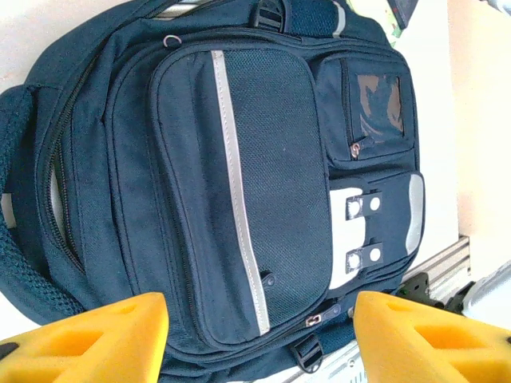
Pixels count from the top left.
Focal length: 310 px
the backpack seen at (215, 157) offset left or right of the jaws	3 centimetres left
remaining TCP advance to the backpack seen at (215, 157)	14 centimetres
